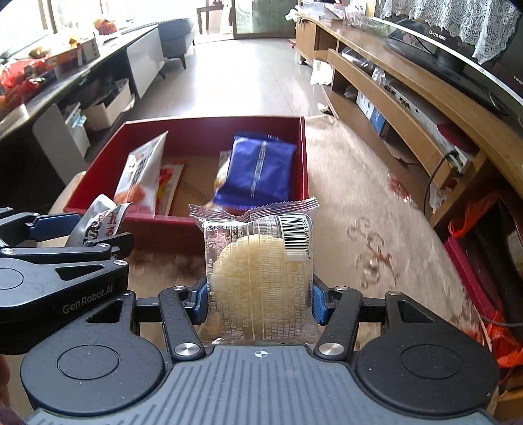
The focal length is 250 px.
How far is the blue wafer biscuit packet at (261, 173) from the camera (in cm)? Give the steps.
Real size ≈ 6.5 cm
Endpoints: (229, 166), (290, 180)
Size in pixels = sqrt((290 - 229)^2 + (180 - 166)^2) = 63 px
Depth = focal length * real size / size in pixels = 250 * 6.5 / 63 = 25.8 cm
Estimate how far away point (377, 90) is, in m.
0.475
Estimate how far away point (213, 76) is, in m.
1.246
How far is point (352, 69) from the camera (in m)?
0.574
